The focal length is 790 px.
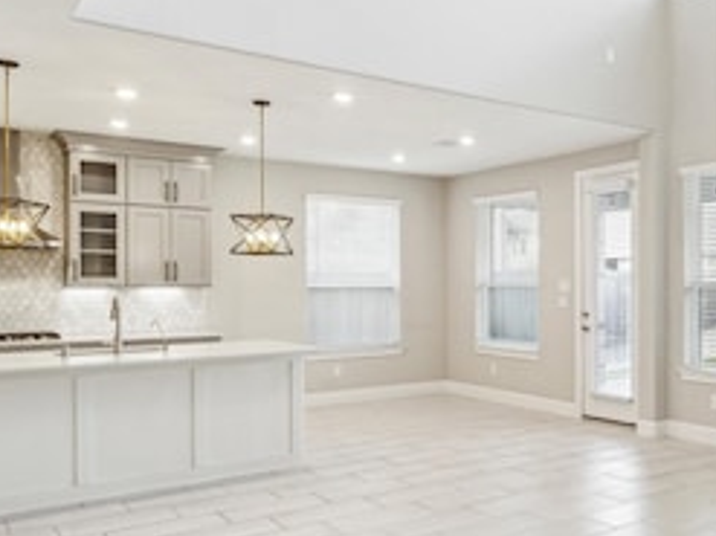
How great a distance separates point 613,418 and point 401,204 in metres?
3.66

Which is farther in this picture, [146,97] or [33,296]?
[33,296]

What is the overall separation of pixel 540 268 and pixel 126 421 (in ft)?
14.5

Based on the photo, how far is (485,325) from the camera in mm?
8944

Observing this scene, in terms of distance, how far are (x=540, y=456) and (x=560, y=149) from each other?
3.08 metres

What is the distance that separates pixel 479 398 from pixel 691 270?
10.9 feet

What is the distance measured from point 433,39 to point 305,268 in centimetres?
395

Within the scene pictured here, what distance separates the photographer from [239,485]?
5468 millimetres

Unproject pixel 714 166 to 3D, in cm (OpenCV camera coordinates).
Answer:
(292, -84, 598)

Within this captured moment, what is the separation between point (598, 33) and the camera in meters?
6.08

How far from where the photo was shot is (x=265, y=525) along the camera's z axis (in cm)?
454

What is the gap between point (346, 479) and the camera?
547 cm

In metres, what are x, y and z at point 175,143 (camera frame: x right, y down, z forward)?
(-1.59, -1.16, 7.88)

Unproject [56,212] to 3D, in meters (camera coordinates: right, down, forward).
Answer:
(-2.52, -0.48, 7.65)

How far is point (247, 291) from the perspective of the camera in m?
8.57

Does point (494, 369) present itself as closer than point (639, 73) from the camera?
No

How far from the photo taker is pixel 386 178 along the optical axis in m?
9.29

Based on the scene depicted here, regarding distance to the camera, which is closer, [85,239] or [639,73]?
[639,73]

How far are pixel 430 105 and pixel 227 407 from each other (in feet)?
8.44

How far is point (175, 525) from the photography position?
15.2ft

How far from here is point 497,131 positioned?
675 cm
